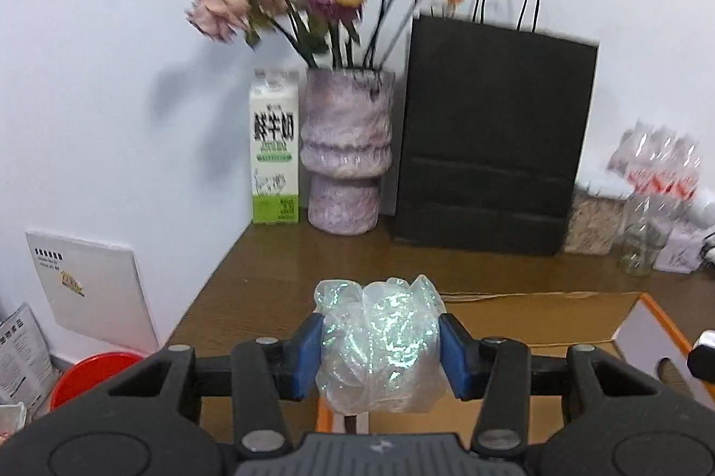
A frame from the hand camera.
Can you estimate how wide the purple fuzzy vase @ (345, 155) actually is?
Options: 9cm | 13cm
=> 13cm
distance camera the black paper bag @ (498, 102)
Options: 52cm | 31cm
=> 52cm
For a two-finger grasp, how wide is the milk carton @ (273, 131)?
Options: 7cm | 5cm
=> 7cm
